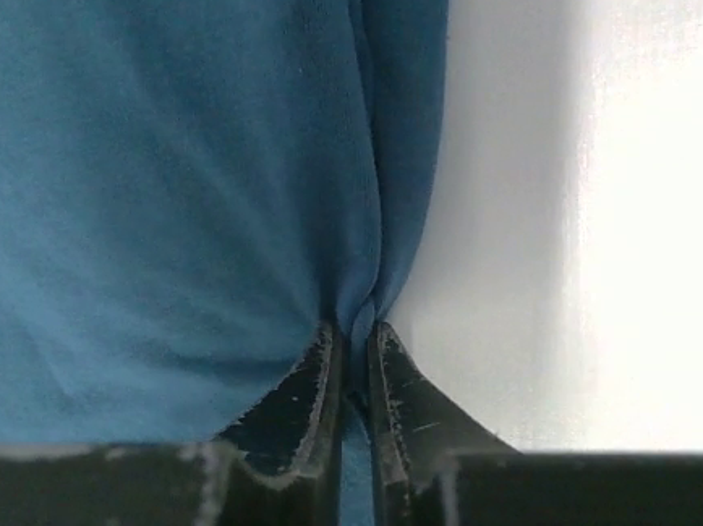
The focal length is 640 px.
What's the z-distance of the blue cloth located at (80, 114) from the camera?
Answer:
0.142 metres.
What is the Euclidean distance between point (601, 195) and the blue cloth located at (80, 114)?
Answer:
0.113 metres.
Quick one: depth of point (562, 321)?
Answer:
0.134 metres.
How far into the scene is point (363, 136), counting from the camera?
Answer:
0.128 metres.
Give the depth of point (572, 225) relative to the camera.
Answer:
0.127 metres.
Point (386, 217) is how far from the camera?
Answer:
0.135 metres.
